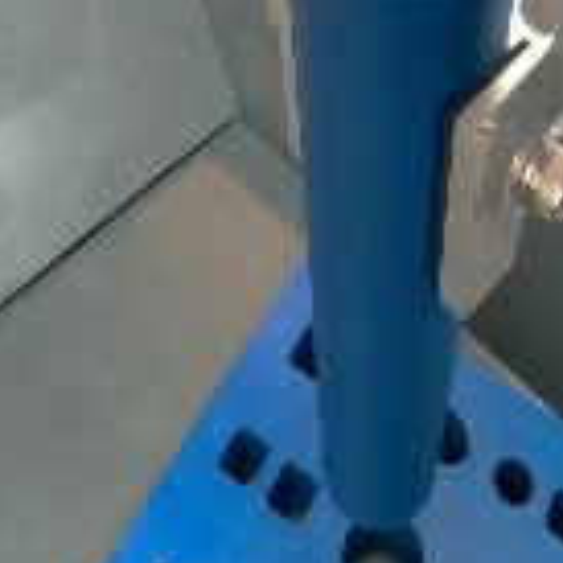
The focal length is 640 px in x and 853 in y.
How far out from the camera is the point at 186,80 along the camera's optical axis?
54.9 centimetres

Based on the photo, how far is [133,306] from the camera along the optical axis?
480 mm

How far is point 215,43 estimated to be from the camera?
0.56 meters

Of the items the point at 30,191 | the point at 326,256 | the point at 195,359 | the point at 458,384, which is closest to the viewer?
the point at 326,256

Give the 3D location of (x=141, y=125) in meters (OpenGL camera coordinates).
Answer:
(-0.109, 0.092, -0.532)

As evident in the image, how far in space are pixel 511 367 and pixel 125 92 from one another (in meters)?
0.34

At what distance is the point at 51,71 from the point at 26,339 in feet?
0.49

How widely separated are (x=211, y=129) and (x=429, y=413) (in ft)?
1.38

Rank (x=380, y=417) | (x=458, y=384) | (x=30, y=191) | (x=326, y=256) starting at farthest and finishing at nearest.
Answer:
(x=30, y=191) > (x=458, y=384) > (x=380, y=417) > (x=326, y=256)

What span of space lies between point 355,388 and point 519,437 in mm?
234

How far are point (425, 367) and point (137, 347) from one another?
338mm

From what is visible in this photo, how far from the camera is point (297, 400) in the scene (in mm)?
376

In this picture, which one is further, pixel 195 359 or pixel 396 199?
pixel 195 359

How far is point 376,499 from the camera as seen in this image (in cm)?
18.7

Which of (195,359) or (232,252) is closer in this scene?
(195,359)

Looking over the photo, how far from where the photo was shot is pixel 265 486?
0.35 meters

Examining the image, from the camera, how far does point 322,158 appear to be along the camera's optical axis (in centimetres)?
12.3

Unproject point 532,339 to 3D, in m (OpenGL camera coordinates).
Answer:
(0.168, -0.029, -0.413)

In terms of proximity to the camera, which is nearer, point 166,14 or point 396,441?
point 396,441

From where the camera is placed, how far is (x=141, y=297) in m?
0.48

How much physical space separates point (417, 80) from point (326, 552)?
10.33 inches

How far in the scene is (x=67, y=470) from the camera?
420 millimetres

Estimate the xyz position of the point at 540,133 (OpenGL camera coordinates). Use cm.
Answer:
(4.4, 1.9, -10.4)
